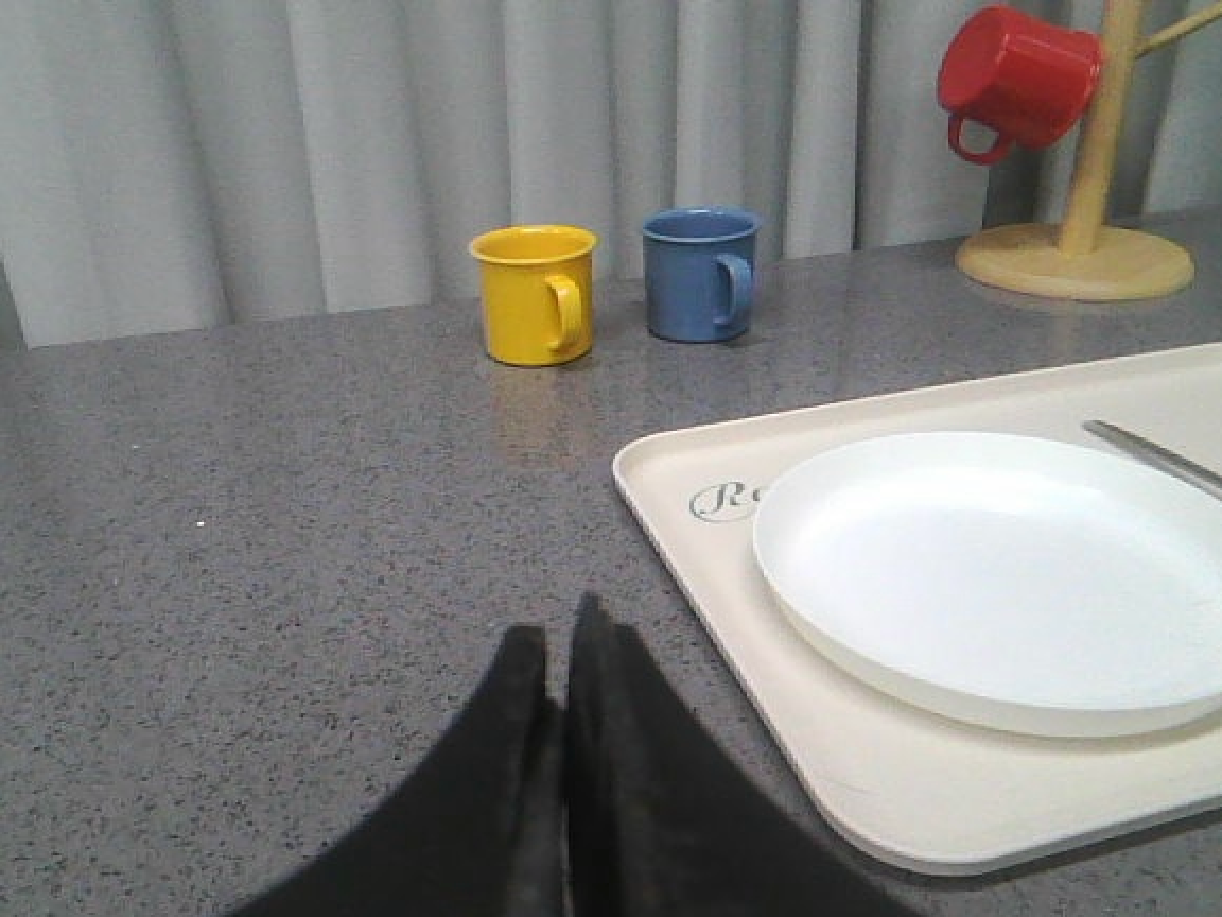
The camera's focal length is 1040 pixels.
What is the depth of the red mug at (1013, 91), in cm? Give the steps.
True size: about 9.3 cm
Endpoints: (941, 68), (1080, 113)
Size in pixels = sqrt((1080 - 941)^2 + (113 - 68)^2) = 146 px
Distance from the camera = focal length * true size / size in pixels = 1040 * 9.3 / 146 = 66.2 cm
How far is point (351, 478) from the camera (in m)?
0.514
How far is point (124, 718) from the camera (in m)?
0.361
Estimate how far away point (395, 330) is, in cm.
70.7
